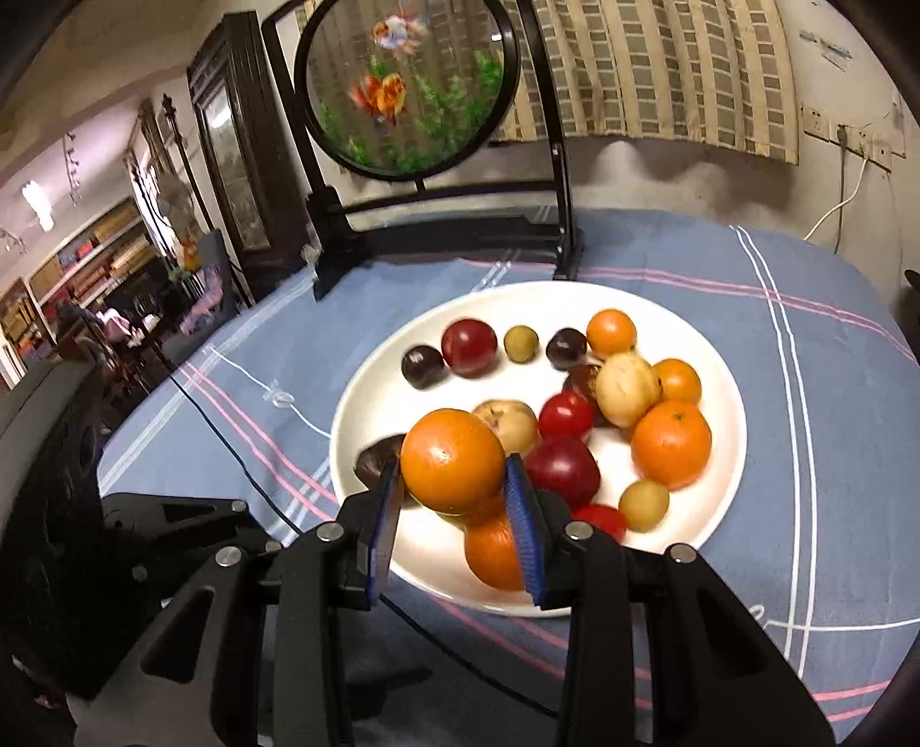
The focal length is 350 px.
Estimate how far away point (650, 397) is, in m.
0.161
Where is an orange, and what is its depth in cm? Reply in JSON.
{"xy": [452, 460], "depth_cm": 10.3}
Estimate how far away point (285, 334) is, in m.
0.409
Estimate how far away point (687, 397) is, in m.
0.167
